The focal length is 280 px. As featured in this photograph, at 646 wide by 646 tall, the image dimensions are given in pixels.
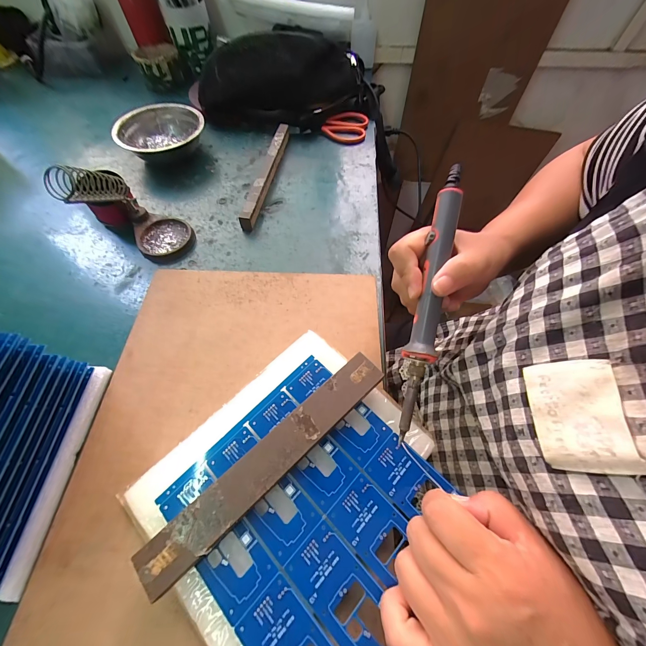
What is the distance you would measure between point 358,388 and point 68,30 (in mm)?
824

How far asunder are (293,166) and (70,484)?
1.485ft

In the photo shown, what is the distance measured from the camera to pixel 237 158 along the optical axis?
446 mm

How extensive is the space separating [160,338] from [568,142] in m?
0.923

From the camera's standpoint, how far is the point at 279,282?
1.093ft

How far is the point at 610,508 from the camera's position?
0.133 metres

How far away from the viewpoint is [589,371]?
0.508ft

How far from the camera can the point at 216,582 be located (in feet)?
0.607

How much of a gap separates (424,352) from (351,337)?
0.323ft

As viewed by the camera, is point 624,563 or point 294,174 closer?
point 624,563

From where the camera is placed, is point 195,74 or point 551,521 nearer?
point 551,521

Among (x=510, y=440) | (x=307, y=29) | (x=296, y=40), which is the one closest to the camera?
(x=510, y=440)

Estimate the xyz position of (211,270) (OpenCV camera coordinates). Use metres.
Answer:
(-0.137, -0.065, 0.344)

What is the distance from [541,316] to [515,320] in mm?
17

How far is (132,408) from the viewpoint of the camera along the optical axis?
262 millimetres

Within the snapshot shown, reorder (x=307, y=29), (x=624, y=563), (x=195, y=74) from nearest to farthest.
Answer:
(x=624, y=563), (x=307, y=29), (x=195, y=74)

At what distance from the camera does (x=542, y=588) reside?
0.137 metres

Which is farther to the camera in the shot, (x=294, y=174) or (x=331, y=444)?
(x=294, y=174)

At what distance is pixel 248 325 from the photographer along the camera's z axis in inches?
12.03

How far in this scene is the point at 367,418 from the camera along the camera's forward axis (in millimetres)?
236

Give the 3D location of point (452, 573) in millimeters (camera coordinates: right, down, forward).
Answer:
(69, 132, 149)

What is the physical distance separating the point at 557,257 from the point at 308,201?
1.008 ft

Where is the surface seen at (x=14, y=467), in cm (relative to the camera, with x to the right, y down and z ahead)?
(-22.7, 10.7, 20.7)
